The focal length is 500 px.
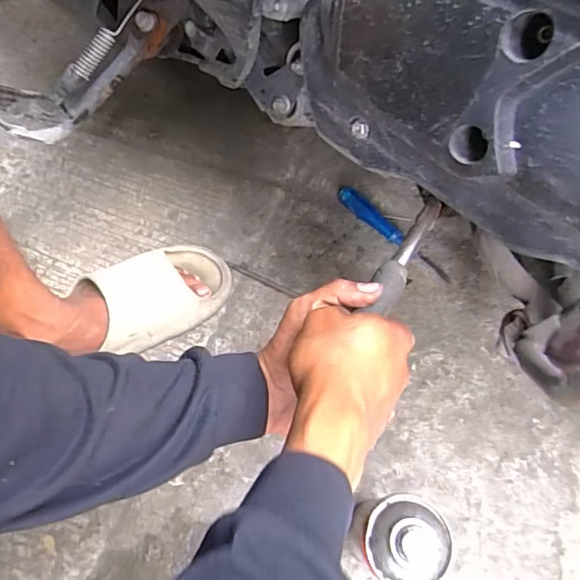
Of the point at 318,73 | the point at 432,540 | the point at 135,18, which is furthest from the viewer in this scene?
the point at 135,18

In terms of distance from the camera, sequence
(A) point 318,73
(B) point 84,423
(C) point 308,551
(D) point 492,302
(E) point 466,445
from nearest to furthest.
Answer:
(C) point 308,551 → (B) point 84,423 → (A) point 318,73 → (E) point 466,445 → (D) point 492,302

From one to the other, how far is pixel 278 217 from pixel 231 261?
4.01 inches

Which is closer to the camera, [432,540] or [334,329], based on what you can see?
[334,329]

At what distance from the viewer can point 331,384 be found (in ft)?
0.90

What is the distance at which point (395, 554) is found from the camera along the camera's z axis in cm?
34.1

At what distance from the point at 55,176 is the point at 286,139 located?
365 mm

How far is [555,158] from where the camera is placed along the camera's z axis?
28.9cm

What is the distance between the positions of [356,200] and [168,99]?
38.5 centimetres

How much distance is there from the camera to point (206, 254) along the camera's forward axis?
26.11 inches

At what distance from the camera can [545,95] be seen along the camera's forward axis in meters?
0.28

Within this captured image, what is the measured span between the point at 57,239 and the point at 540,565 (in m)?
0.72

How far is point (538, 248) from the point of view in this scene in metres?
0.36

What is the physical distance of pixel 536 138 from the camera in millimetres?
289

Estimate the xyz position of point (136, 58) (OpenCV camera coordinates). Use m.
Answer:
(-0.162, -0.244, 0.525)

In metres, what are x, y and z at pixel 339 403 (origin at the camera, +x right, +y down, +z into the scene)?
(0.026, 0.060, 0.264)

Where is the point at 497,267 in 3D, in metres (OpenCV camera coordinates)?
(0.193, -0.021, 0.462)

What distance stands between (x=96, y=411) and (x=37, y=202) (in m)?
0.58

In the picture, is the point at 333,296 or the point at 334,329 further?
the point at 333,296

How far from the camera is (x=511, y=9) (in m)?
0.27

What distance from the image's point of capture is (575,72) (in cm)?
26.6

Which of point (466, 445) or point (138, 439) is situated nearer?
point (138, 439)

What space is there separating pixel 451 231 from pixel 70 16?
790 mm
